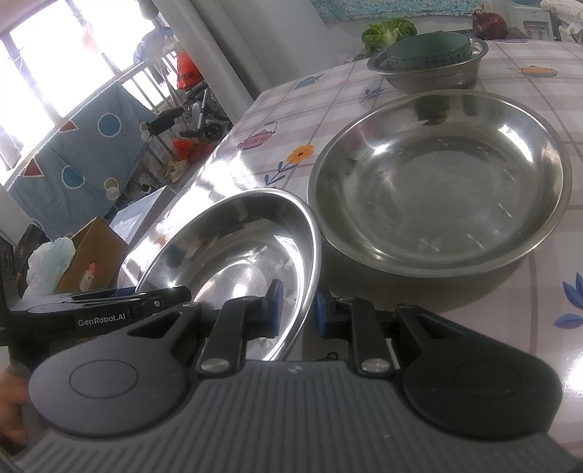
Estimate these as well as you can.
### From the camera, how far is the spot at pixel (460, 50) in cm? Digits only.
21.2

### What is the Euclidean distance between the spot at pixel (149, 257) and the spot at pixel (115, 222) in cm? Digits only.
70.2

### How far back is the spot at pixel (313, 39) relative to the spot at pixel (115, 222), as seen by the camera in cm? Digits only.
85.6

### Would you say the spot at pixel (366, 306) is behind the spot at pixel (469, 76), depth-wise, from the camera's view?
no

